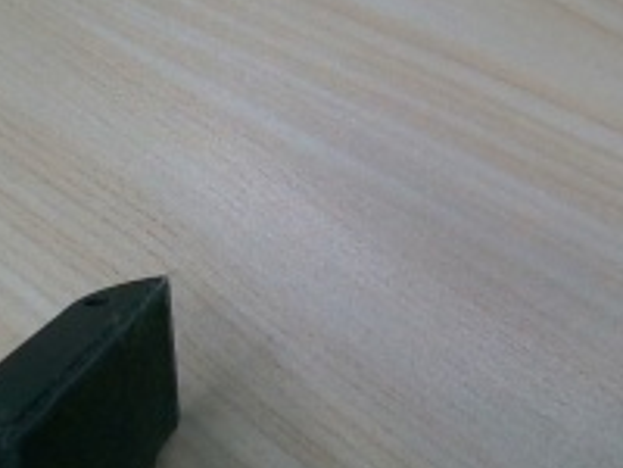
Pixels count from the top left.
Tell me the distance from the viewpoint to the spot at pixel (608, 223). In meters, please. 0.114 m
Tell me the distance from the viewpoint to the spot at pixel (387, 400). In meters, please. 0.102 m
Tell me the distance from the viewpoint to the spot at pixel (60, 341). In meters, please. 0.072 m
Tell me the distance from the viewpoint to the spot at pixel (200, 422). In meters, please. 0.104 m
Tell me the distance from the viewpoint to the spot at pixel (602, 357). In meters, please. 0.102 m
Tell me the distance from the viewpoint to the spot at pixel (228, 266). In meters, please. 0.117 m
